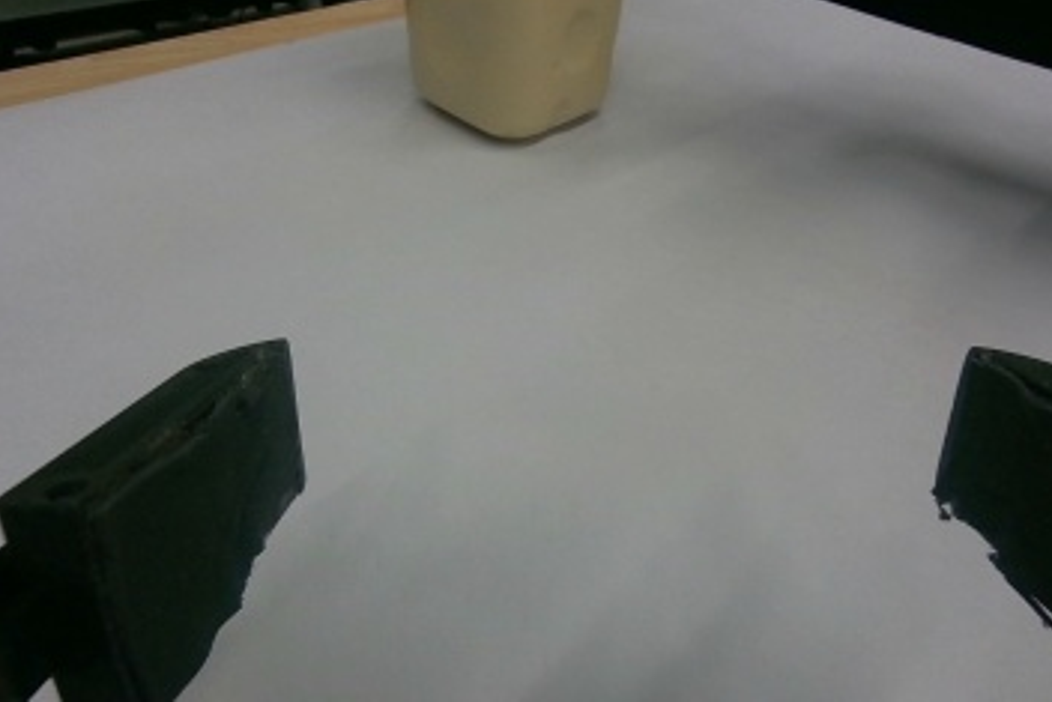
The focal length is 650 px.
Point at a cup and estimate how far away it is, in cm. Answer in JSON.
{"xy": [512, 52], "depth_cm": 28.2}
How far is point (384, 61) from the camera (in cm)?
37.7
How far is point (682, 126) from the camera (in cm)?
34.7
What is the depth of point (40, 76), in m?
0.360
